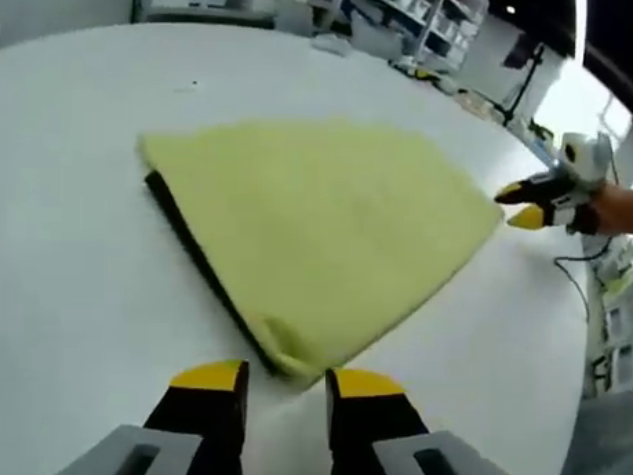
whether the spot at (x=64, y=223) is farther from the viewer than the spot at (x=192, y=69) no
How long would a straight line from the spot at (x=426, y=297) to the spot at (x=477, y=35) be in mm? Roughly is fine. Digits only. 5709
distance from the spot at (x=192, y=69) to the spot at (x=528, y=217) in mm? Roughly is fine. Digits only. 503
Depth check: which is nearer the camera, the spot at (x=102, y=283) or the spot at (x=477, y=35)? spot at (x=102, y=283)
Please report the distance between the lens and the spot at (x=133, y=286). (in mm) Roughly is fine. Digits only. 128
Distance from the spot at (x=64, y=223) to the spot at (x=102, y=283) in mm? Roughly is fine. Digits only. 56
